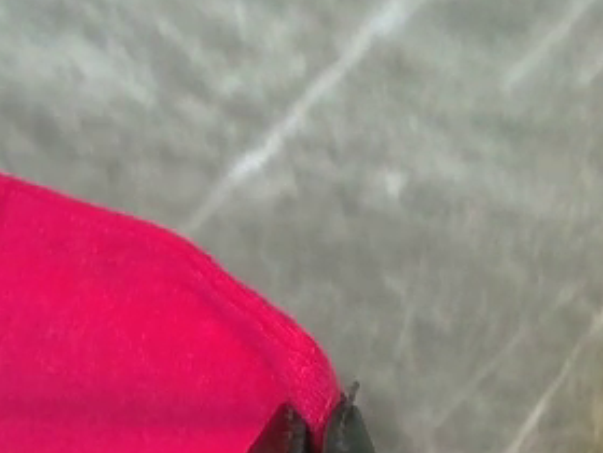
| true distance the spot at pixel (522, 393) to the spot at pixel (556, 48) | 11.1 centimetres |
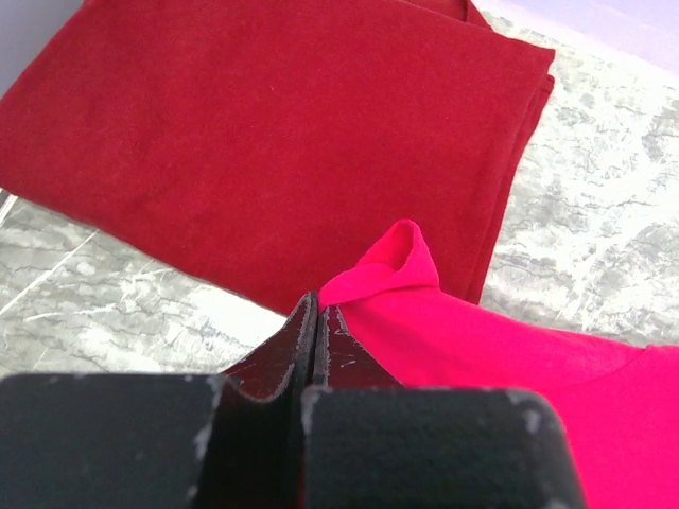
| true distance the spot at pixel (320, 344) to the spot at pixel (301, 283) | 11.2 centimetres |
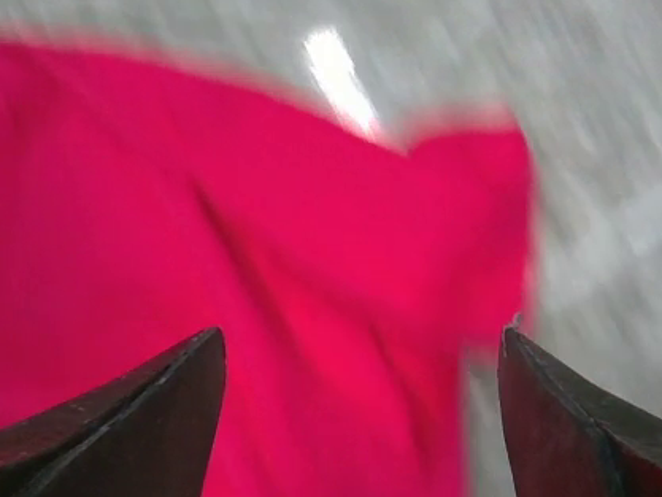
| true distance the spot at pixel (365, 235) to the spot at pixel (334, 408) | 7.9 centimetres |
